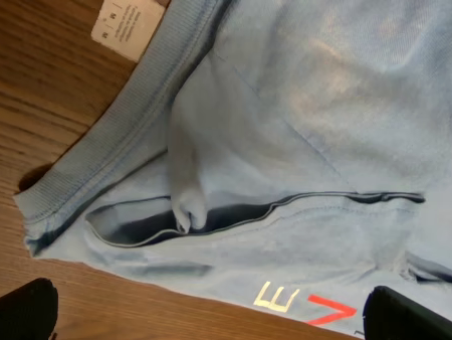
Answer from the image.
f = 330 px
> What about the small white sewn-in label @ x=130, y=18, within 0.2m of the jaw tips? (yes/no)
Yes.
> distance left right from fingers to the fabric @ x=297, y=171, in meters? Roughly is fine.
Right 0.05m.
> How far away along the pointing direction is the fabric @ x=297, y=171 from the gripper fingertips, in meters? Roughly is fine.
0.10m.
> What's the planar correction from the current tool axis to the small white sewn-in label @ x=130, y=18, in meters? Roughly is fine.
Left 0.04m, up 0.07m.
